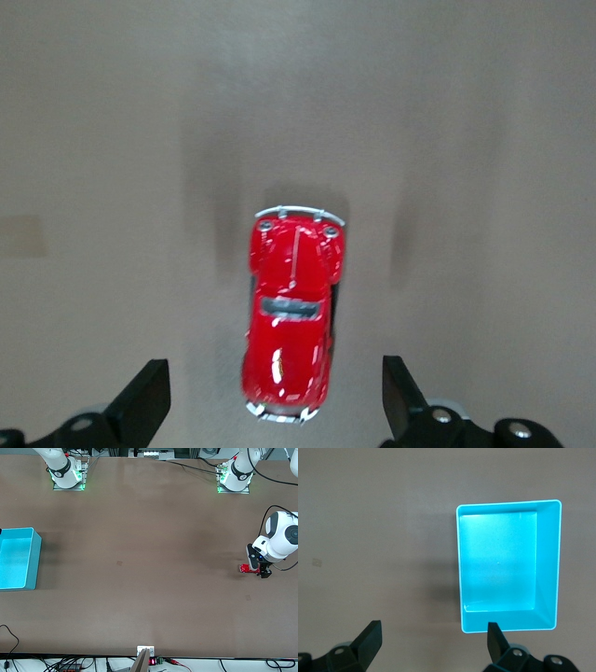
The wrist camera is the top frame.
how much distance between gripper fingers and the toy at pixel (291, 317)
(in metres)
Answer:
0.024 metres
